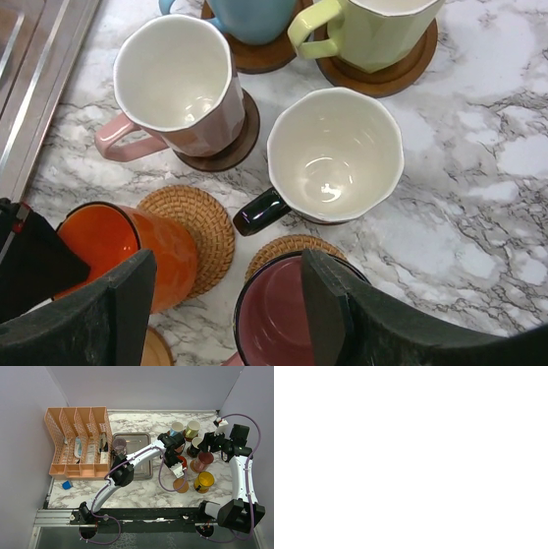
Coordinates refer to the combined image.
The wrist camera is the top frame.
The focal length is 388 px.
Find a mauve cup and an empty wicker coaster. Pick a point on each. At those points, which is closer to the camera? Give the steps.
Mauve cup: at (278, 330), depth ≈ 32.9 cm
Empty wicker coaster: at (195, 228), depth ≈ 36.2 cm
Depths: 32.9 < 36.2
Closer to the camera: mauve cup
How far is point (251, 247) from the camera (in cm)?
35.8
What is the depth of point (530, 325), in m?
0.319
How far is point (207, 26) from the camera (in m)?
0.258
